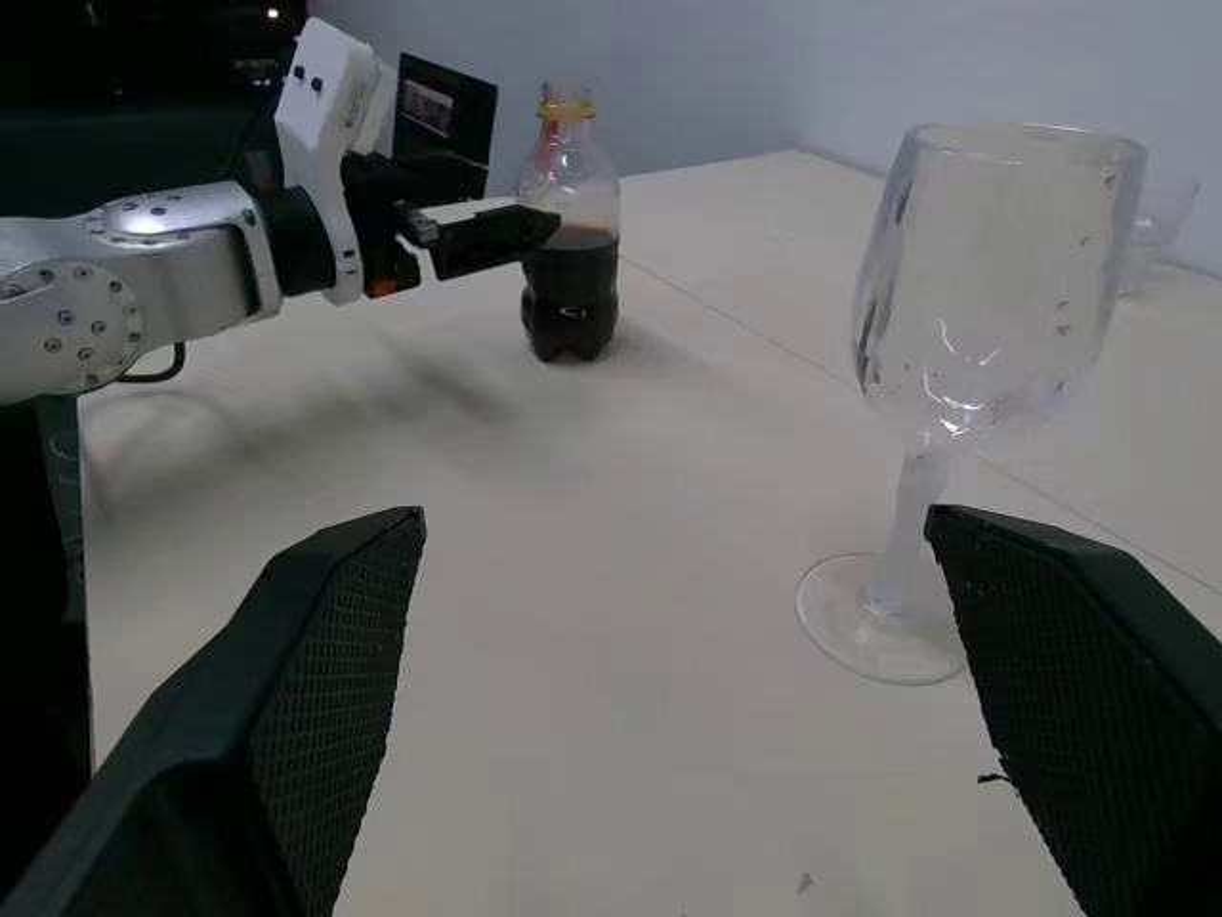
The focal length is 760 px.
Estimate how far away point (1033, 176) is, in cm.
17.3
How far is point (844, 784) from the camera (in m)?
0.229
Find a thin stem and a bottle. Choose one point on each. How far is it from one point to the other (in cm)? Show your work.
Thin stem: at (927, 469), depth ≈ 24.2 cm
Bottle: at (569, 300), depth ≈ 42.6 cm
Gap in the image plane ≈ 15.3 cm
Depth gap = 42.6 - 24.2 = 18.4 cm
Distance = √(gap in the image plane² + depth gap²) = √(15.3² + 18.4²) = 23.9 cm
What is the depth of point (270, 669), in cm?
6.3
